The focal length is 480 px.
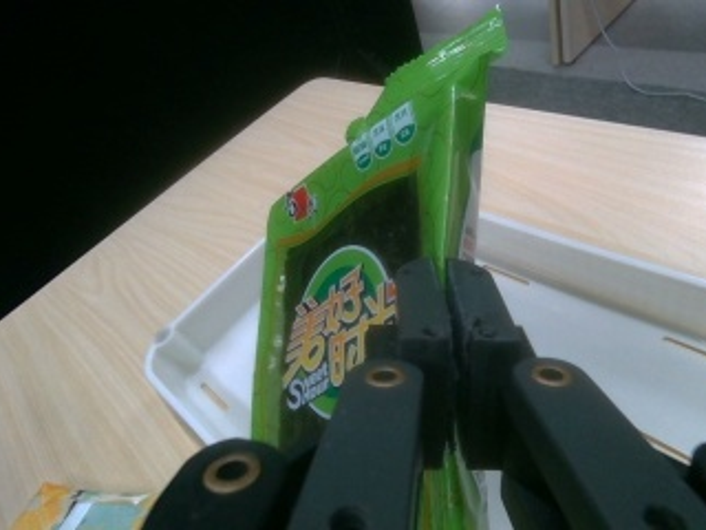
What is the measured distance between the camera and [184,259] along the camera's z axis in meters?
0.45

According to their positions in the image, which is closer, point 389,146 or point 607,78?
point 389,146

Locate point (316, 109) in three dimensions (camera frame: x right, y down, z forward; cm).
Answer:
(-4.1, -17.9, 55.8)

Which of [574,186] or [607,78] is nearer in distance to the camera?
[574,186]

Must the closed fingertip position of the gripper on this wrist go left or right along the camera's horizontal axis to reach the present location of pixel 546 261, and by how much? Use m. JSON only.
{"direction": "right", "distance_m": 0.099}

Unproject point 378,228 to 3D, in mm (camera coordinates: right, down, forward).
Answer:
(8, -11, 151)

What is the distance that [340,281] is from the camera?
164mm

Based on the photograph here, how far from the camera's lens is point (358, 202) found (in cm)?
16.4

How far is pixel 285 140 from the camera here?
53.5 centimetres

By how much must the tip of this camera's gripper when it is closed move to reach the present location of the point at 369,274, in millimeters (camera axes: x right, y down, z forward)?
(-13, -3, 37)

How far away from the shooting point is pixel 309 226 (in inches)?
7.21

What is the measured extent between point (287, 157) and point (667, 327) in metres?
0.38

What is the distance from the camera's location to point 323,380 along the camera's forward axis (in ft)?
0.52

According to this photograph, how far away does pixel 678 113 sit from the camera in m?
1.18

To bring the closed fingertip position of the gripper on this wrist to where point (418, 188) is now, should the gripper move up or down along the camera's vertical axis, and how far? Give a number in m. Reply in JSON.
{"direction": "up", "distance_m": 0.028}

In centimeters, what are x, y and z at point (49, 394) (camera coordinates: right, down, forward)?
(-23.5, 10.1, 39.3)

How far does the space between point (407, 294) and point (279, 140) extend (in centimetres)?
48.0

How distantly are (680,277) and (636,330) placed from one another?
0.04 m

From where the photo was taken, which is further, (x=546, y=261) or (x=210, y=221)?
(x=210, y=221)

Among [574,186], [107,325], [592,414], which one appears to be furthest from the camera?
[107,325]

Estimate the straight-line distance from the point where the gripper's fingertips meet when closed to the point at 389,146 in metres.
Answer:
0.06

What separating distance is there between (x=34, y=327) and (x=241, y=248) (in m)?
0.21

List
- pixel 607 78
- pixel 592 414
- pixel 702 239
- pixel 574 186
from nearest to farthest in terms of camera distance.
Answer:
pixel 592 414, pixel 702 239, pixel 574 186, pixel 607 78

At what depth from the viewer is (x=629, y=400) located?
9.02 inches

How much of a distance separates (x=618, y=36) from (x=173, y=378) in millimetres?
1730

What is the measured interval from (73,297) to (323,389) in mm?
406

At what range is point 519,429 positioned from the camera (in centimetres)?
6.5
